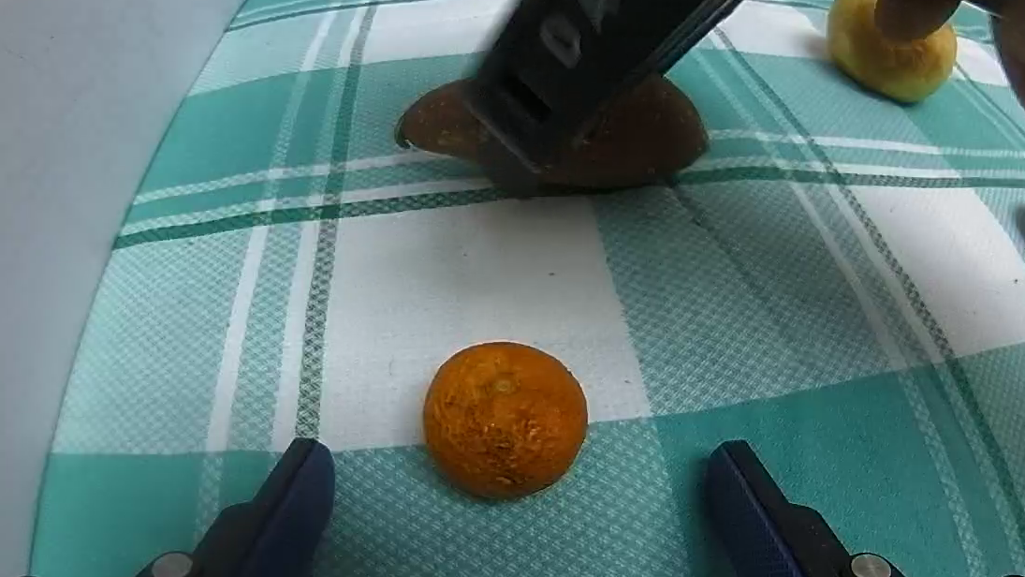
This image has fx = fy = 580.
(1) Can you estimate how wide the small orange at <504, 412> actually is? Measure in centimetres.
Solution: It's about 3.1 cm across.
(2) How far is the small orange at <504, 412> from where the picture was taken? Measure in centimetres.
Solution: I'd estimate 10.3 cm.
